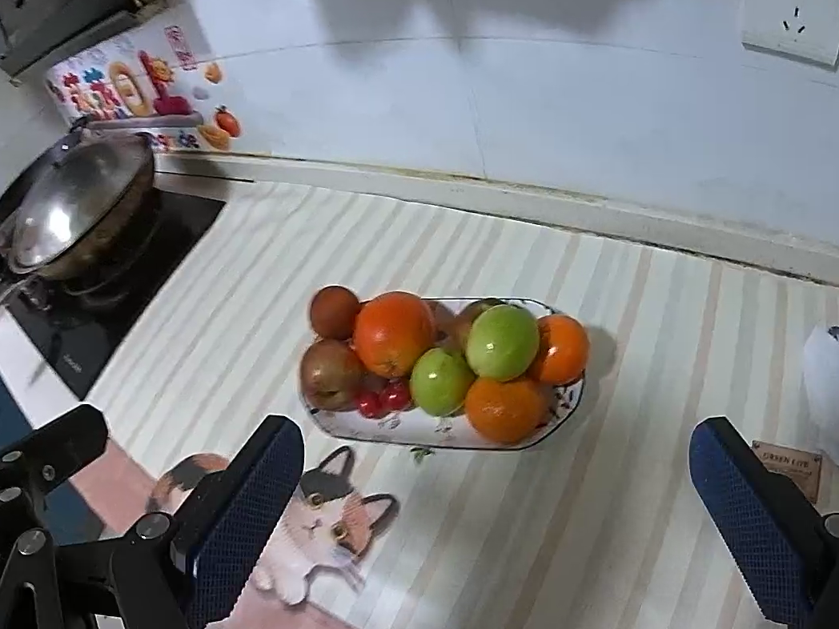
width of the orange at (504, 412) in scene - 6.8 cm
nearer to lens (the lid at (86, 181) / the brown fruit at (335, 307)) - the brown fruit
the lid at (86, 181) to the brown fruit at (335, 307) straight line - 48.8 cm
